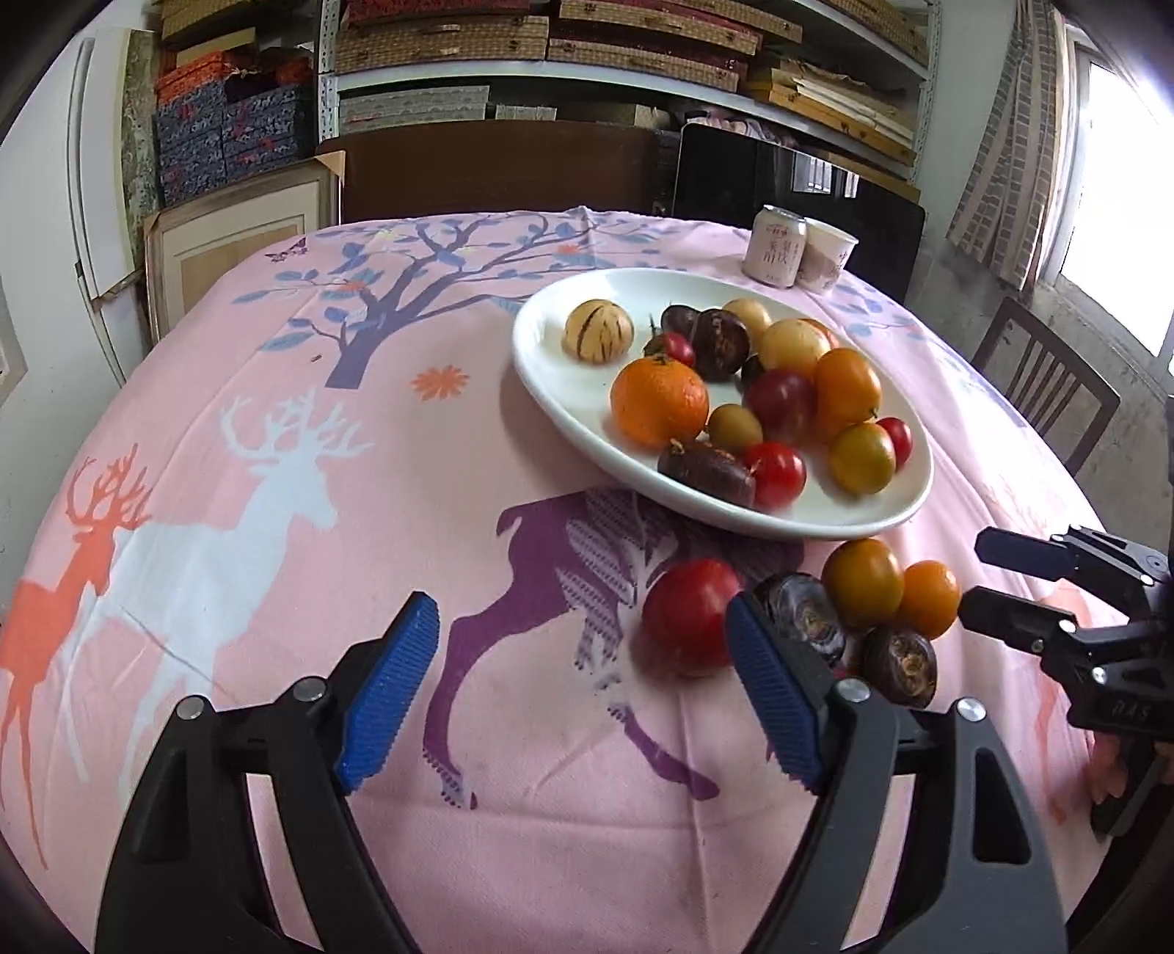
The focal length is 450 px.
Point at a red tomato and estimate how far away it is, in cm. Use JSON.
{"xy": [687, 604], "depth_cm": 13.1}
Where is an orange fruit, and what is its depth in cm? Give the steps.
Position in the image: (658, 395)
Opposite edges: (614, 415), (706, 385)
Size in pixels = √((706 - 614)² + (415 - 385)²) = 97 px
Real size ≈ 4.5 cm
Depth = focal length × real size / size in pixels = 450 × 4.5 / 97 = 20.9 cm
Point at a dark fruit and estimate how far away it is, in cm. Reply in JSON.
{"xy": [800, 610], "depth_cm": 14.3}
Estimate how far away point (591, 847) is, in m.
0.101
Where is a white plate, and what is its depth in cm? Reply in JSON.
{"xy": [544, 316], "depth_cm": 25.8}
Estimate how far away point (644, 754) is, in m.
0.125
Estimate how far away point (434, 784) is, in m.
0.110
